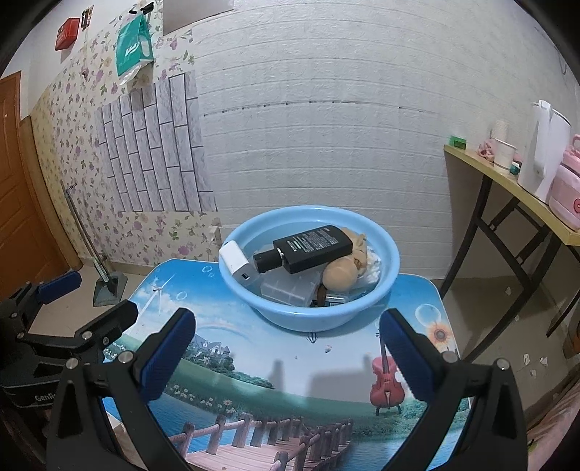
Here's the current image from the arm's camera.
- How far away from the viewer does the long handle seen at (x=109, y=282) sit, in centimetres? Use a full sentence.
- Relative to the camera, the long handle seen at (x=109, y=282) sits at a depth of 103.5 centimeters.
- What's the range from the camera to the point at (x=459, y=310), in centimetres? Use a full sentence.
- Measured from the camera, the point at (x=459, y=310) is 85.0 centimeters away.
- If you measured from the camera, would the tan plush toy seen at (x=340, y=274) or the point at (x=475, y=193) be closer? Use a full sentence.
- Comparing the tan plush toy seen at (x=340, y=274) and the point at (x=475, y=193), the smaller distance from the camera belongs to the tan plush toy seen at (x=340, y=274).
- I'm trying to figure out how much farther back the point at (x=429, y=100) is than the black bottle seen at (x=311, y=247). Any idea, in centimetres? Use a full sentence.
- Depth-wise, the point at (x=429, y=100) exceeds the black bottle seen at (x=311, y=247) by 25.2 centimeters.
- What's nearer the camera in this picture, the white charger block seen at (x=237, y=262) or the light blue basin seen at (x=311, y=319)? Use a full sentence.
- Between the white charger block seen at (x=237, y=262) and the light blue basin seen at (x=311, y=319), the one closer to the camera is the light blue basin.
